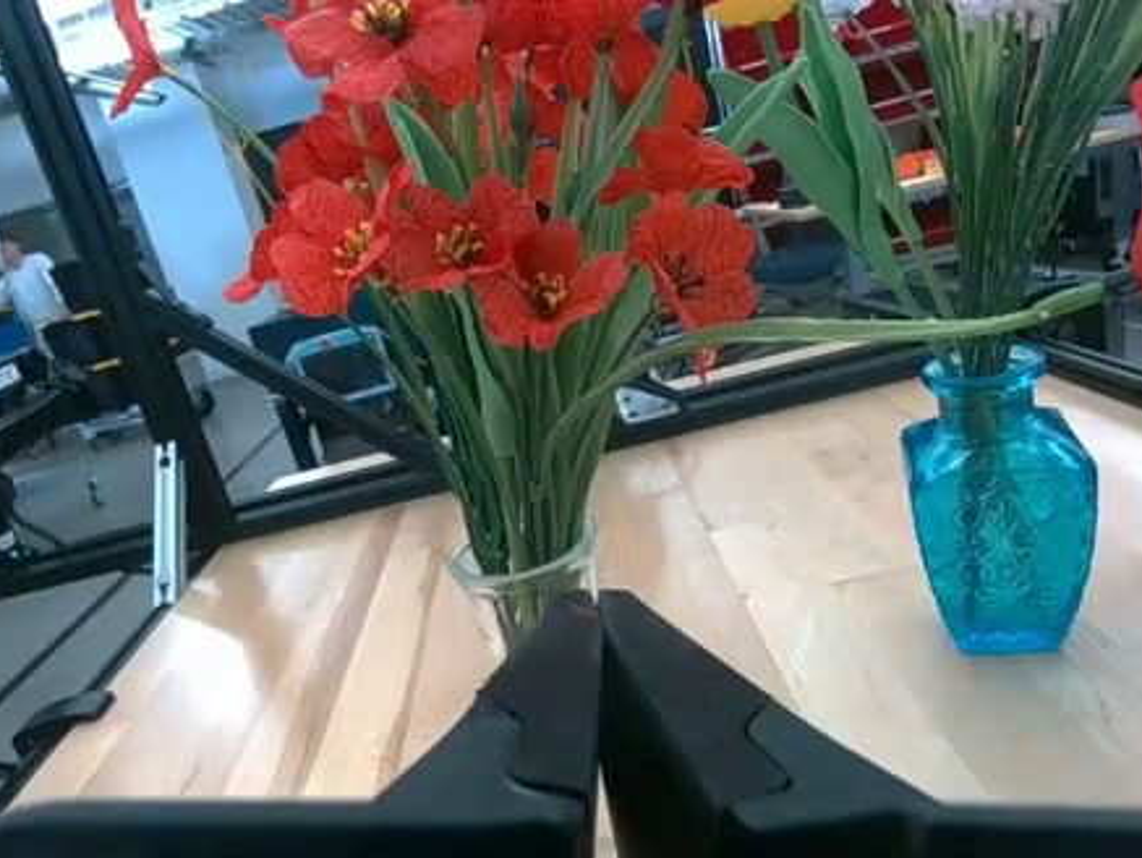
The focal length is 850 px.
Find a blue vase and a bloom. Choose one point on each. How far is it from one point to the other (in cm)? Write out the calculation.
Blue vase: at (999, 466), depth ~ 34.0 cm
Bloom: at (557, 289), depth ~ 16.8 cm
Difference in the image plane ~ 18.9 cm
Depth difference = 34.0 - 16.8 = 17.2 cm
Distance = sqrt(difference in the image plane**2 + depth difference**2) = sqrt(18.9**2 + 17.2**2) = 25.6 cm
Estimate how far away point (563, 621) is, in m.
0.093
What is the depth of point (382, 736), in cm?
43.2
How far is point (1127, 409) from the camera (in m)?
0.565
